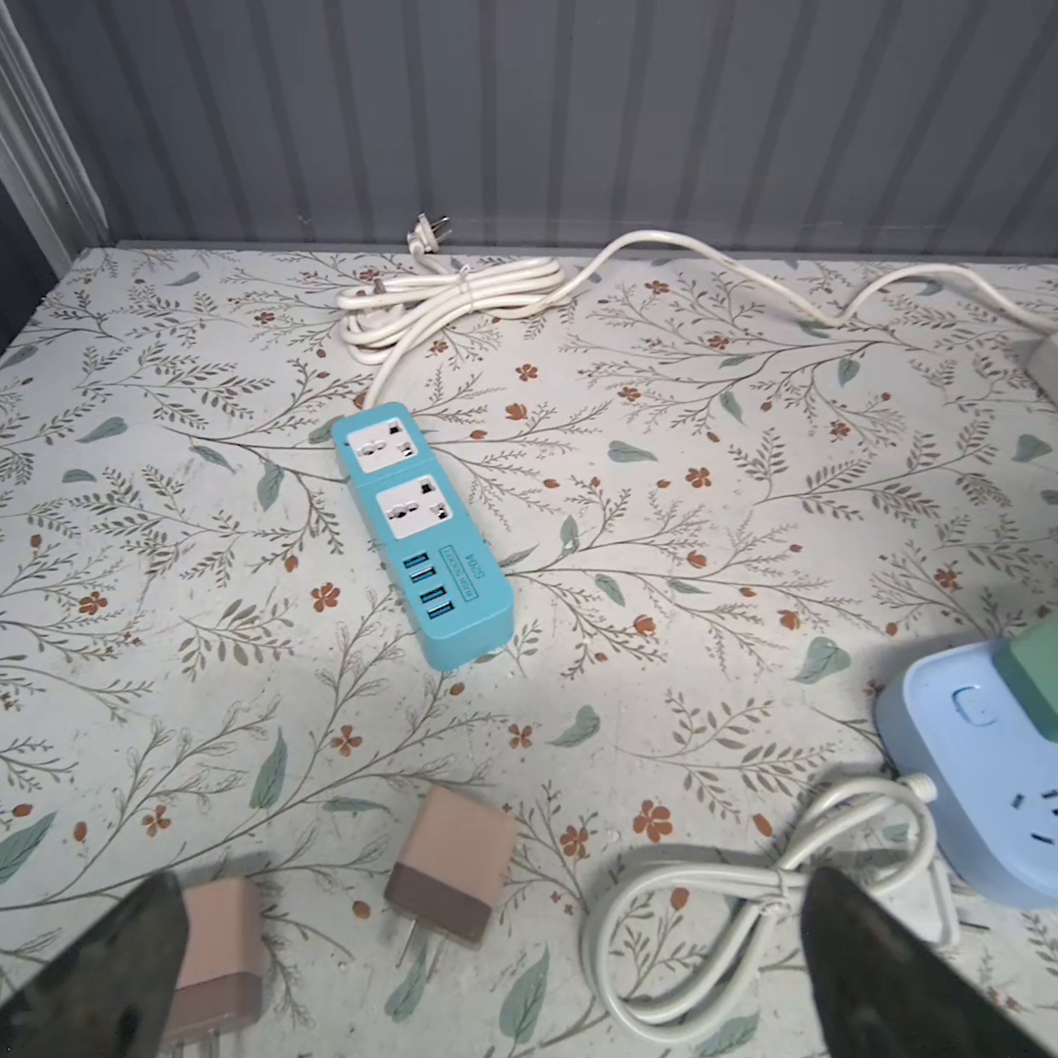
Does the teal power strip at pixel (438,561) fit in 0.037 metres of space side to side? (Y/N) N
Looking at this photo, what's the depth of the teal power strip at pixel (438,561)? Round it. 32 centimetres
